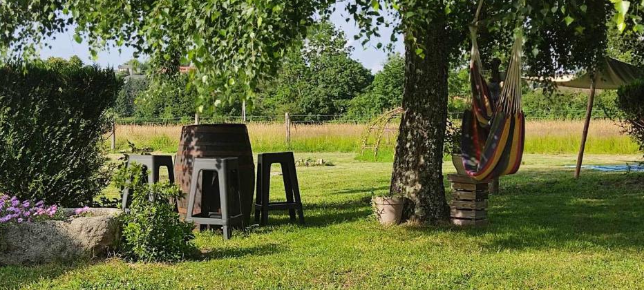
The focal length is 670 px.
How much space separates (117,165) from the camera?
7321mm

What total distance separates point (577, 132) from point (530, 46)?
11693 millimetres

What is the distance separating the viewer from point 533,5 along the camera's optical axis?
3.55 m

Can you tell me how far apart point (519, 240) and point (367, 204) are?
2.71 meters

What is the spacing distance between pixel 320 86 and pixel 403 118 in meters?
23.7

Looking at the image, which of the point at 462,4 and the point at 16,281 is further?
the point at 462,4

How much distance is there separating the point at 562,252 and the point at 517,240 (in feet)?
1.64

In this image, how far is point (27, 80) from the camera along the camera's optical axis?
625 cm

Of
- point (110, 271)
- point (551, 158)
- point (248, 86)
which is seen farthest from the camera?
point (551, 158)

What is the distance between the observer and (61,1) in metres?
5.88

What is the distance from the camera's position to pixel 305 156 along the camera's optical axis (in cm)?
1736

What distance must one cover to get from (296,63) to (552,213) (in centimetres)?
429

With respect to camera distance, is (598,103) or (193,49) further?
(598,103)

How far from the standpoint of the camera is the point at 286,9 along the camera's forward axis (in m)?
4.42

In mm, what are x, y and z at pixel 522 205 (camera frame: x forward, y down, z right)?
(7860, 711, 2360)

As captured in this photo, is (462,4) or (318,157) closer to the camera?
(462,4)

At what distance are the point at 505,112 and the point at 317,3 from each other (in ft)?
5.76

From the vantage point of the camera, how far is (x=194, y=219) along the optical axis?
226 inches

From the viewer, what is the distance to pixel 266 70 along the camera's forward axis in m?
3.91

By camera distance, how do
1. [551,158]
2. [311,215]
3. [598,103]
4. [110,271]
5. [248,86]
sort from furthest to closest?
[598,103] → [551,158] → [311,215] → [110,271] → [248,86]

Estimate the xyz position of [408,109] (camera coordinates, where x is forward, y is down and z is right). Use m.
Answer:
(6.16, -0.33, 0.79)

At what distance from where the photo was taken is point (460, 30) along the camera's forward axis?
6.73 metres
